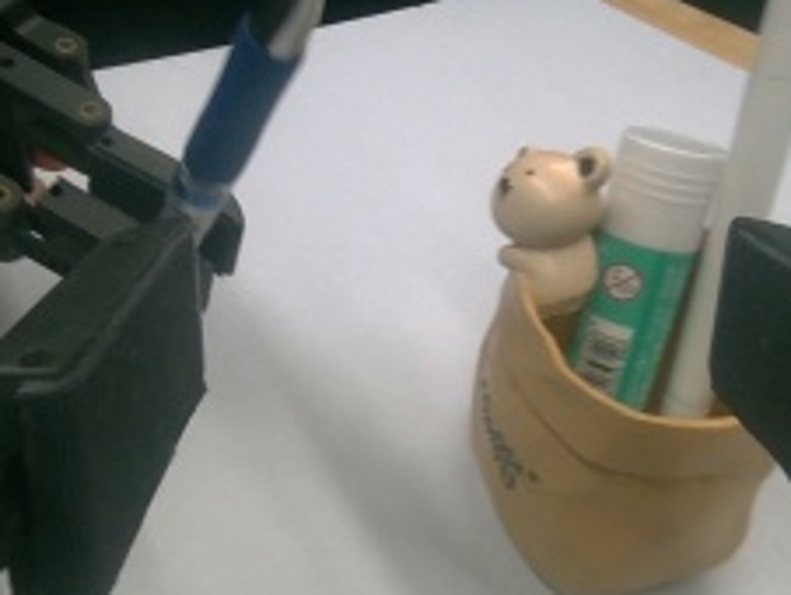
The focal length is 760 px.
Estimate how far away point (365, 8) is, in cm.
125.1
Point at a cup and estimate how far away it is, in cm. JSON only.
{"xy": [589, 498], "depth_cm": 17.4}
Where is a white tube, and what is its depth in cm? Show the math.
Pixel: (761, 166)
Edges: (722, 172), (780, 188)
Span in the image = sqrt((780 - 722)^2 + (188 - 172)^2) = 60 px
Real span ≈ 1.4 cm
Depth = focal length * real span / span in the image = 760 * 1.4 / 60 = 17.7 cm
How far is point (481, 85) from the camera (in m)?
0.44
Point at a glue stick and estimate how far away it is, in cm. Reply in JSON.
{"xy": [642, 257], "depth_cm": 18.9}
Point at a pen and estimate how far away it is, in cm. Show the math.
Pixel: (250, 82)
Edges: (221, 74), (278, 99)
Span in the image = sqrt((278 - 221)^2 + (99 - 74)^2) = 62 px
Real span ≈ 1.1 cm
Depth = focal length * real span / span in the image = 760 * 1.1 / 62 = 13.5 cm
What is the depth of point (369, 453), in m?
0.24
